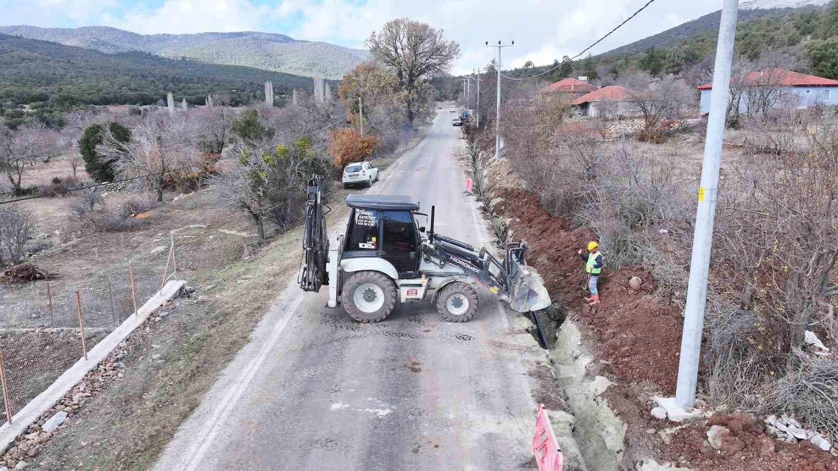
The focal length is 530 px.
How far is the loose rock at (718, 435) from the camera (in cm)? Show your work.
Endpoints: (725, 427), (713, 448)
True size: about 28.9 cm
Size in the image = sqrt((725 - 713)^2 + (448 - 427)^2) = 24 px
Depth = focal length * true size / size in the image = 530 * 28.9 / 24 = 638.2 cm
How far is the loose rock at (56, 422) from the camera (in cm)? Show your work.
Endpoints: (42, 431), (67, 412)
True size: about 43.9 cm
Size in the image = sqrt((67 - 42)^2 + (431 - 412)^2) = 31 px
Depth = focal length * true size / size in the image = 530 * 43.9 / 31 = 750.5 cm
